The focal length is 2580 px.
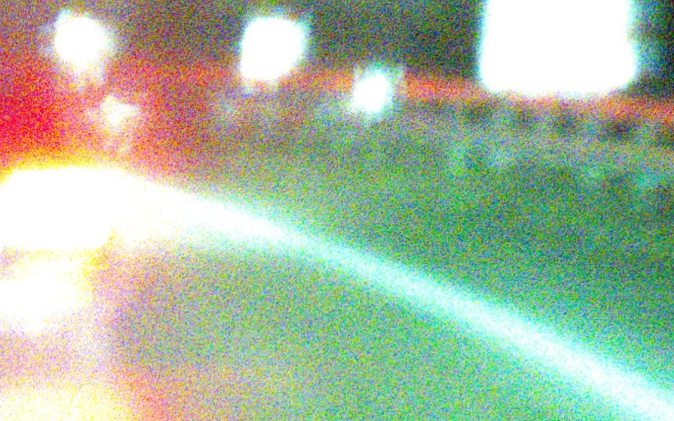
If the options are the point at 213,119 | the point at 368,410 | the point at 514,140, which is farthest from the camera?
the point at 213,119

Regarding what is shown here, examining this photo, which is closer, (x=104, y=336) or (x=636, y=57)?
(x=104, y=336)

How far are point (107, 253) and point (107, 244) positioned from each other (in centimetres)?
10

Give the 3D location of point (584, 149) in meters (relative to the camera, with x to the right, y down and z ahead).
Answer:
(2.70, -0.65, 28.08)

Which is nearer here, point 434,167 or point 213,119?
point 434,167

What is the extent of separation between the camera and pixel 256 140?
115ft

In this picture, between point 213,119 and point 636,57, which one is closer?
point 636,57

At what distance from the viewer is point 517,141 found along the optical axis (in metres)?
28.1

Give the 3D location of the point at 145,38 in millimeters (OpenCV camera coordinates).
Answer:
(-3142, -2794, 42175)

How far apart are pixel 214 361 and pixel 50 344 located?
4.43 feet

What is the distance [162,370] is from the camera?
12.9 metres

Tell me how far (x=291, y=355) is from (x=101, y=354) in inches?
59.2

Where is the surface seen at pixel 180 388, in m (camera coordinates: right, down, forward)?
(-0.75, 0.85, 12.38)

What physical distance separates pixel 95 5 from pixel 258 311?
2631 cm

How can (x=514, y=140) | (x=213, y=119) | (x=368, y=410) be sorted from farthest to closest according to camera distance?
(x=213, y=119)
(x=514, y=140)
(x=368, y=410)

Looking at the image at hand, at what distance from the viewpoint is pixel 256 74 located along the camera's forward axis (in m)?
35.2

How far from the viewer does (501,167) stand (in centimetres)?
2816

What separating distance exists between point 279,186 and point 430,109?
5218 millimetres

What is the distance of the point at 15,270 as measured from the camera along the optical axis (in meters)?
12.2

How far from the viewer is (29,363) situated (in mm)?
12348

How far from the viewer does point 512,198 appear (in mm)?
28196

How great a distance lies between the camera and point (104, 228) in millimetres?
12283

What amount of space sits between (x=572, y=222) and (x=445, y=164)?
15.6 ft
